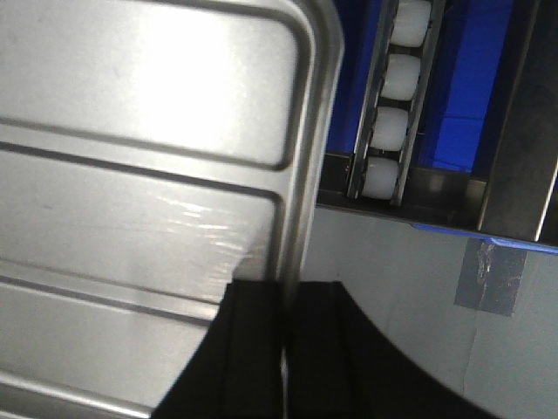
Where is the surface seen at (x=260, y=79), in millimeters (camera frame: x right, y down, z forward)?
(-5, -30, 112)

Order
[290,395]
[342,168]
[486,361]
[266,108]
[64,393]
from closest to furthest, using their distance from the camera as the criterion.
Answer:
[290,395]
[266,108]
[64,393]
[342,168]
[486,361]

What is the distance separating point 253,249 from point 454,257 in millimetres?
948

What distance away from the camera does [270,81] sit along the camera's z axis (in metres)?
0.112

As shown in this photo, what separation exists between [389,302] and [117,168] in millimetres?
1000

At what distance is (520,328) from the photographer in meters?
0.976

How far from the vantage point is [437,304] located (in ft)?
3.285

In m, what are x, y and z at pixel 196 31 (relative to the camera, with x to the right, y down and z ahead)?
(-0.021, -0.042, 0.113)

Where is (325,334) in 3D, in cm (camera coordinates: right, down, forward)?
(1.0, 2.9, 8.9)

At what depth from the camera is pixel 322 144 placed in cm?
11.2

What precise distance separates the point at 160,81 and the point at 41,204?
0.052 metres

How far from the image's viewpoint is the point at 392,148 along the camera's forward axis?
32.4cm

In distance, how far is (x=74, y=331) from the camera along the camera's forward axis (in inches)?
5.30

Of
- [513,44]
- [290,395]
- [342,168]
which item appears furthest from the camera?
[342,168]

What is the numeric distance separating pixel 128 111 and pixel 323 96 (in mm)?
53

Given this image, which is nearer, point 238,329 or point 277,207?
point 238,329

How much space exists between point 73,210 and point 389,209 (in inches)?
9.68

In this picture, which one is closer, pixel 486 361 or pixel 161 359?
pixel 161 359

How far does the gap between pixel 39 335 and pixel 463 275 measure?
98.6 cm

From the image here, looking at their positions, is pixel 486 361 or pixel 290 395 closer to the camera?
pixel 290 395

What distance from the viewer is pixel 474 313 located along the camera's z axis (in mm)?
981

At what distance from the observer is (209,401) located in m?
0.070

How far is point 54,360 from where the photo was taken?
0.138 metres
